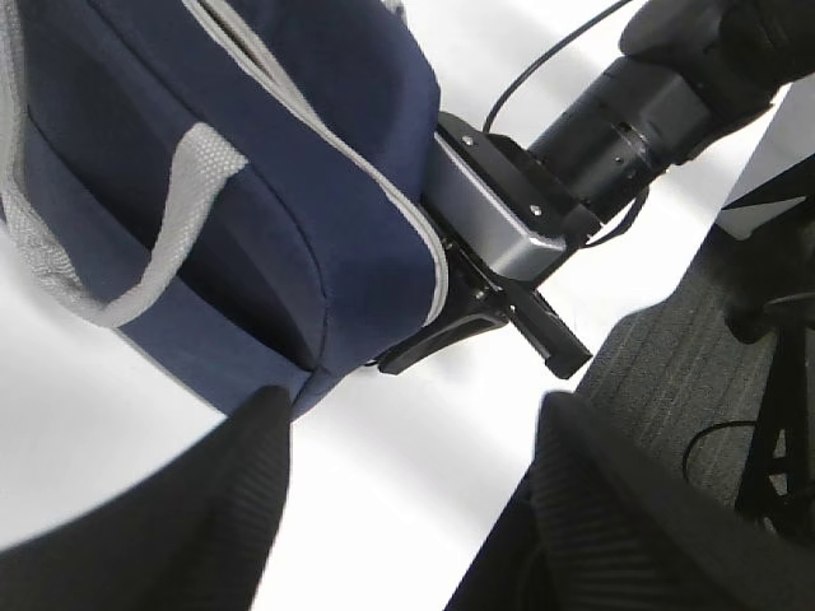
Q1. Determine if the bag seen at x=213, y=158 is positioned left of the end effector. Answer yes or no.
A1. Yes.

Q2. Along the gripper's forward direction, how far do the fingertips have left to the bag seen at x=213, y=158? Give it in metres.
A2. 0.093

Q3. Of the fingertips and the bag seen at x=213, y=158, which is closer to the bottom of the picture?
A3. The fingertips.

